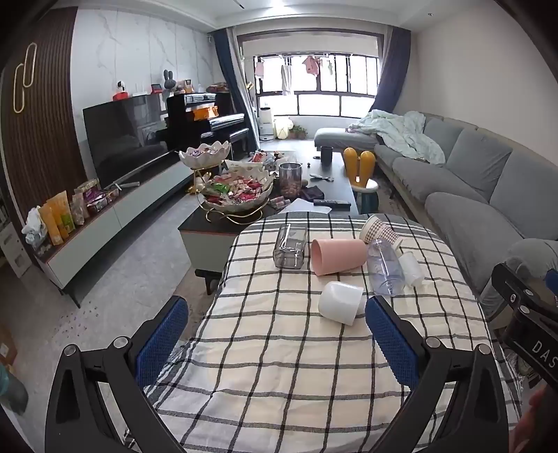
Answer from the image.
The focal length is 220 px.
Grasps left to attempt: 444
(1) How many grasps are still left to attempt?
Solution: There are 444 grasps left to attempt.
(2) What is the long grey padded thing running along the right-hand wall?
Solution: It is a grey sofa.
(3) Work out how far the checked tablecloth at 279,348 is from the pink cup at 337,256.
Solution: approx 201 millimetres
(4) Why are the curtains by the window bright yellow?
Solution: They're dark blue, not yellow.
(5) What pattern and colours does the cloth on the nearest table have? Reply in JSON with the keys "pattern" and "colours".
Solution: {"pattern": "checked", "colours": ["white", "black"]}
